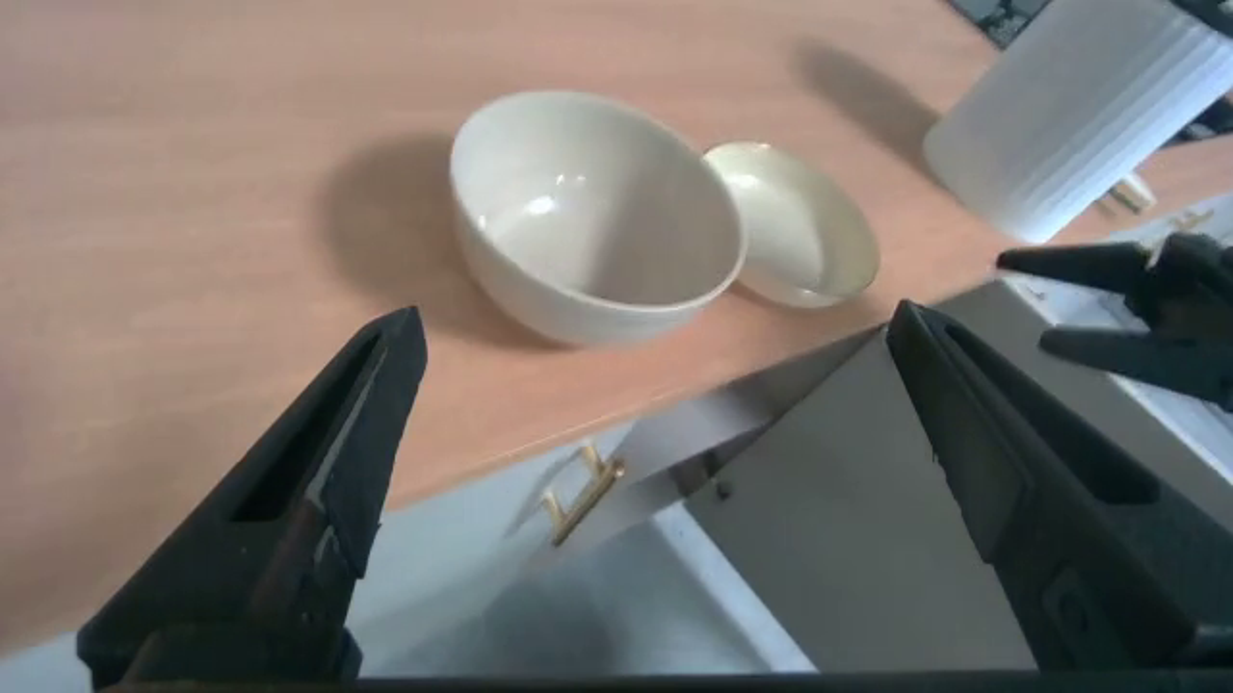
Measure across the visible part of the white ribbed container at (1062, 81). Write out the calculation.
Physical size: about 14.1 cm
Edge pixels: (1023, 34), (1133, 166)
Size in pixels = sqrt((1133 - 1023)^2 + (166 - 34)^2) = 172 px
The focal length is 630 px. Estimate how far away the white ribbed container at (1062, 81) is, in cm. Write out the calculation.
Distance = focal length * physical size / size in pixels = 630 * 14.1 / 172 = 51.6 cm
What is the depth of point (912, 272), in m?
0.481
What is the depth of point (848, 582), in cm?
86.9
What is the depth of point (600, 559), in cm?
108.0
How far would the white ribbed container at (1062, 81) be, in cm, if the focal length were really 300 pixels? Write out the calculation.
Distance = focal length * physical size / size in pixels = 300 * 14.1 / 172 = 24.6 cm
